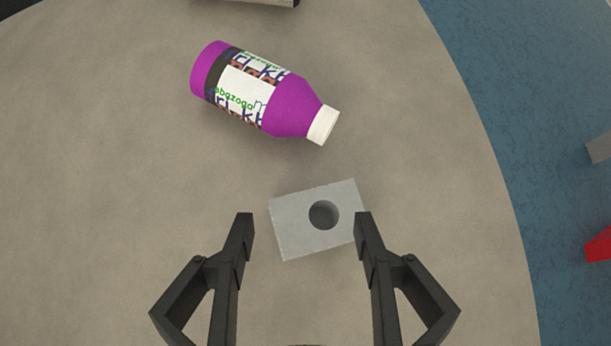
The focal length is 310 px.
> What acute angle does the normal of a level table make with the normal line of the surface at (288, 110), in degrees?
44 deg
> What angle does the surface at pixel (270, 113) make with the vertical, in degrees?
38 deg
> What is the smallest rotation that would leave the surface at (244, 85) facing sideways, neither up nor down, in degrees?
61 deg
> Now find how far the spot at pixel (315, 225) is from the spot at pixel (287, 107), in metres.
0.091 metres
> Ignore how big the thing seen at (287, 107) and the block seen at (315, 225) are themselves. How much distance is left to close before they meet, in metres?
0.031 metres
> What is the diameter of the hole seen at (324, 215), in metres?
0.022 metres
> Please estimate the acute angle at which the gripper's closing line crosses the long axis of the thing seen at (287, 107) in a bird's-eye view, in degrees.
29 deg
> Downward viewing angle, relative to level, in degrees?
70 deg
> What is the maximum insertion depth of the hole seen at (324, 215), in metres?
0.022 metres
